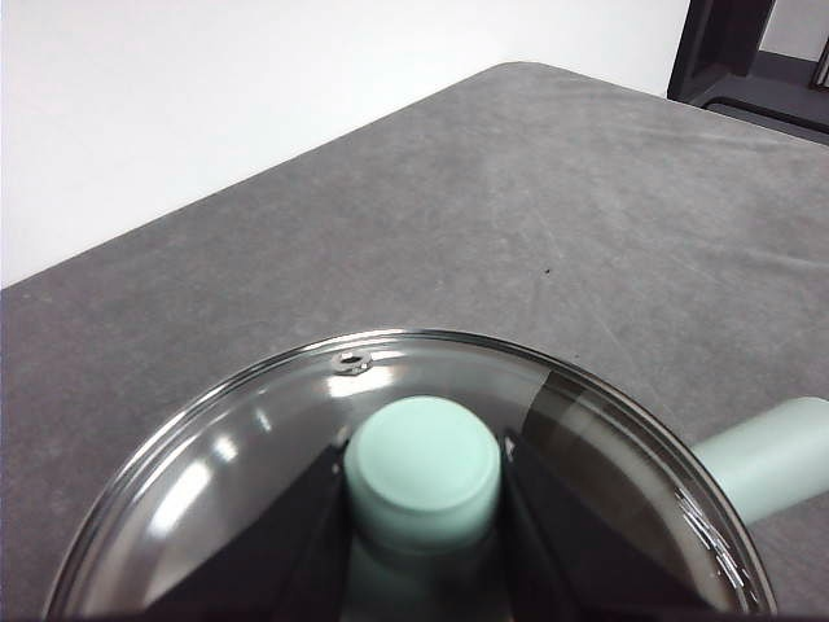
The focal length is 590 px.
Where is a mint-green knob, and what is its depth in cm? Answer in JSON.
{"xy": [421, 459], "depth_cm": 10.9}
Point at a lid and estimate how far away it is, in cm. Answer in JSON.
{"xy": [223, 459], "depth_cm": 17.3}
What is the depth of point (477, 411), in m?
0.191
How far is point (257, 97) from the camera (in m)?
0.532
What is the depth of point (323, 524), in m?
0.087
